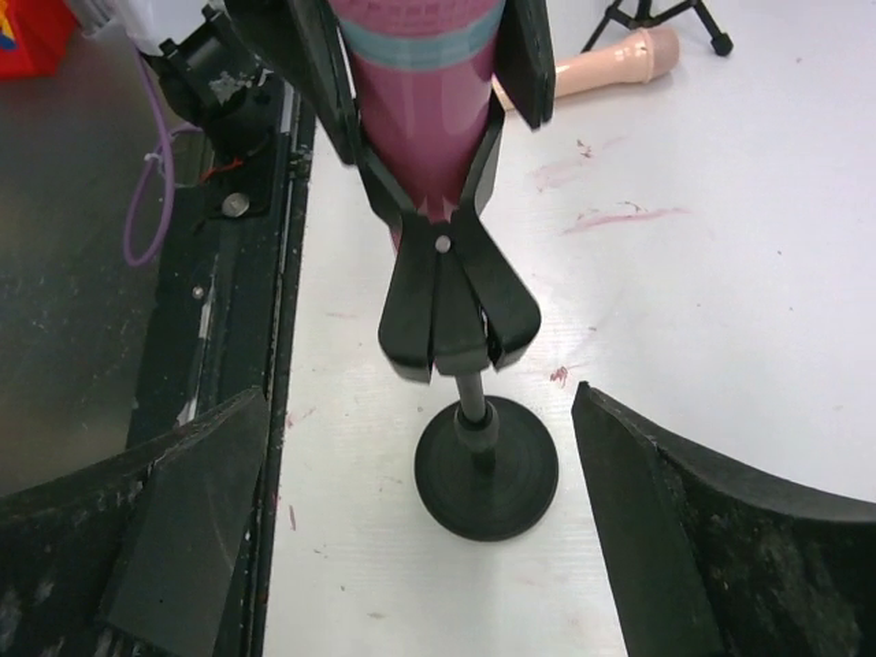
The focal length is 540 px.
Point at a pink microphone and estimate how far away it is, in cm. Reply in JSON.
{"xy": [420, 54], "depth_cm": 9.9}
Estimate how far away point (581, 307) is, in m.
0.460
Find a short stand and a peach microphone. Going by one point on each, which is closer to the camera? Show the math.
Short stand: pixel (485, 471), depth ≈ 40.4 cm
Peach microphone: pixel (646, 55), depth ≈ 51.2 cm
Compare the depths: 40.4 < 51.2
Answer: short stand
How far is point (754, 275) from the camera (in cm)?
44.9
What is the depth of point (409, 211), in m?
0.135
